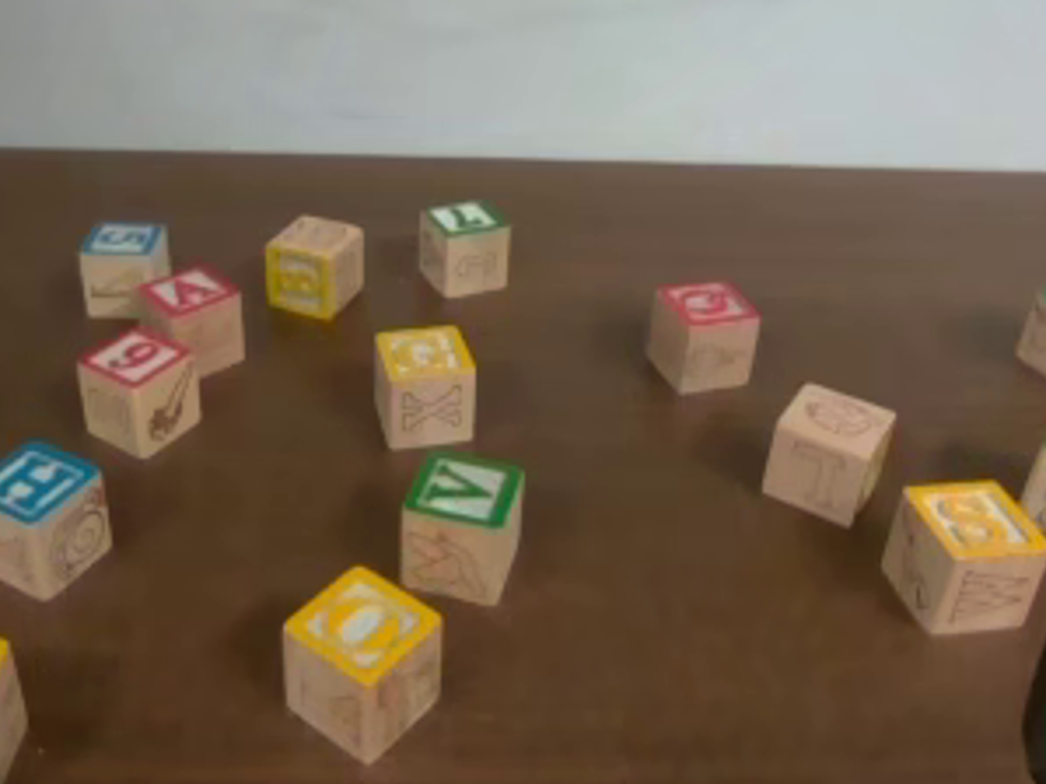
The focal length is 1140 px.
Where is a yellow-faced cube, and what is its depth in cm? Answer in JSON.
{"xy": [970, 547], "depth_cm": 32.1}
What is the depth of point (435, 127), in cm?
63.0
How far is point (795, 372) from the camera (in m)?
0.45
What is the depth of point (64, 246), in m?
0.54
